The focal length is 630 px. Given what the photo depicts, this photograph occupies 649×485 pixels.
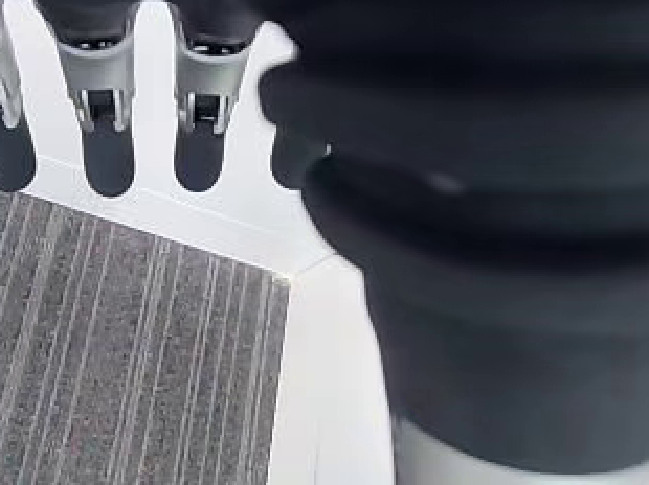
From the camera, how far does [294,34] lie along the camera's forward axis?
0.065 meters

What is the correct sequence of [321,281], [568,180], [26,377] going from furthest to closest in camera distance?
[321,281] > [26,377] > [568,180]

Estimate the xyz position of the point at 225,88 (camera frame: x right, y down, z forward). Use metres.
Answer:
(-0.026, -0.040, 0.160)

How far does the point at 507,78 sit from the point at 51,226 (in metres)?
0.624

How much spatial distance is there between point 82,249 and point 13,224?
7.2 centimetres

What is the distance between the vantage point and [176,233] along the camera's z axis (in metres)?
0.661

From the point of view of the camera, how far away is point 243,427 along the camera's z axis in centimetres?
65.9

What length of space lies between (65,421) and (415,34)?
601 mm

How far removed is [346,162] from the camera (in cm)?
6.9

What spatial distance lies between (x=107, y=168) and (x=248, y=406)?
0.511 metres

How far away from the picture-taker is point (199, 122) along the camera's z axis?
170 millimetres

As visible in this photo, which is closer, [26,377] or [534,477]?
[534,477]

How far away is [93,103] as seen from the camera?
0.547ft

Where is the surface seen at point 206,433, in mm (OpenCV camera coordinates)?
(-121, 194, 636)

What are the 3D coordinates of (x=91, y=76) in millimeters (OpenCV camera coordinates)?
(-60, -43, 155)

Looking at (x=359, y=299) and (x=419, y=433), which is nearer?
(x=419, y=433)

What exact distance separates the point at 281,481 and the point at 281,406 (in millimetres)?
77

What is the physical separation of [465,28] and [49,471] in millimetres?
607

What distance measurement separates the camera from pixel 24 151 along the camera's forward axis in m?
0.165

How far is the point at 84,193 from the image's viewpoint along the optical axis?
0.596 metres

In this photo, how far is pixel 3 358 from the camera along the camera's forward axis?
1.820 feet

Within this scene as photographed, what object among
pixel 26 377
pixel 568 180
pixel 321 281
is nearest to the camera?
pixel 568 180

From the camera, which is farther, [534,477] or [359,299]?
[359,299]
